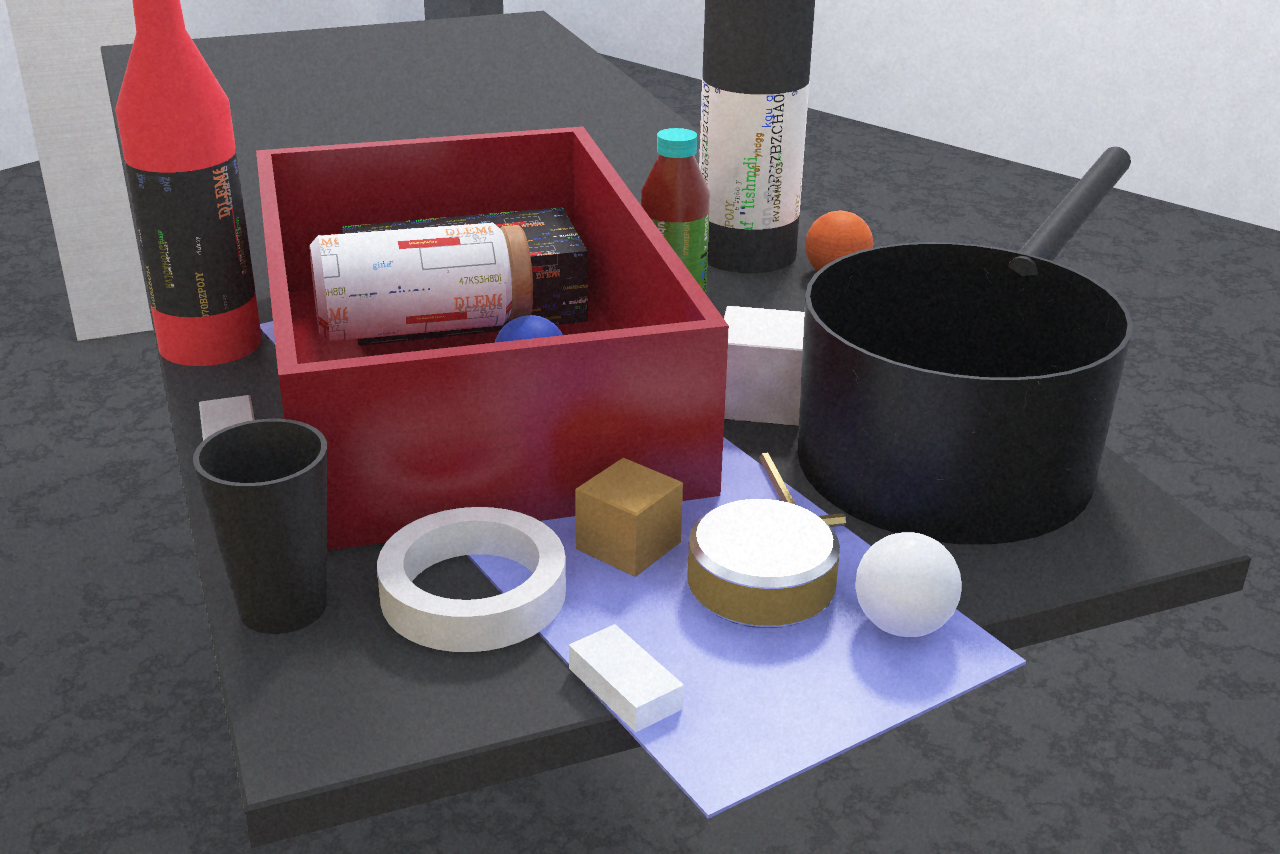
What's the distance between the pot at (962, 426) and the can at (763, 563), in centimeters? Around 14.6 cm
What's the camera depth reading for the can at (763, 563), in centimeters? Around 76.6 cm
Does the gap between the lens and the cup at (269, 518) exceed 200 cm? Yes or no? No
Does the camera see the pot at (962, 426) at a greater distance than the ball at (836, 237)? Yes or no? No
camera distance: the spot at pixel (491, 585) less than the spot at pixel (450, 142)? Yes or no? Yes
